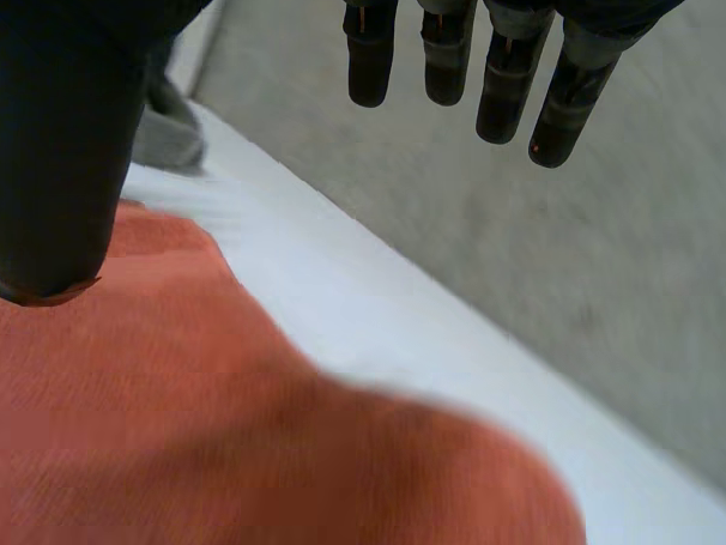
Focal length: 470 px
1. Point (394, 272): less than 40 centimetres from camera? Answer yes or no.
no
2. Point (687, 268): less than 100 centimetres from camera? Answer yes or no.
yes
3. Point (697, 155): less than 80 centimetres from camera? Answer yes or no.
yes
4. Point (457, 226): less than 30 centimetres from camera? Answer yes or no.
no
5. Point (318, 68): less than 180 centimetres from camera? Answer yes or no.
yes
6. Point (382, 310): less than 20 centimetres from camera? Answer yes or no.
no
